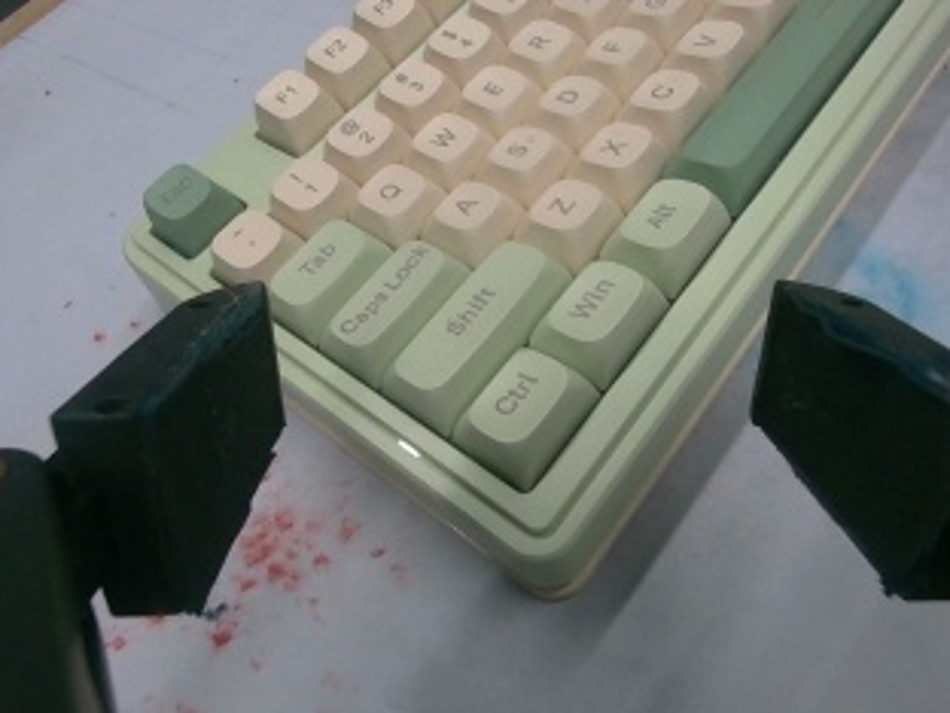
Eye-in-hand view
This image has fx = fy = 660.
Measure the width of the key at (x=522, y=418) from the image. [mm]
22 mm.
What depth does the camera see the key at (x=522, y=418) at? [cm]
11.3 cm.
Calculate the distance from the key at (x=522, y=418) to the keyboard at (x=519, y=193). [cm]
5.5 cm.
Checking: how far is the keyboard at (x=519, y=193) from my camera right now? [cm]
14.3 cm.
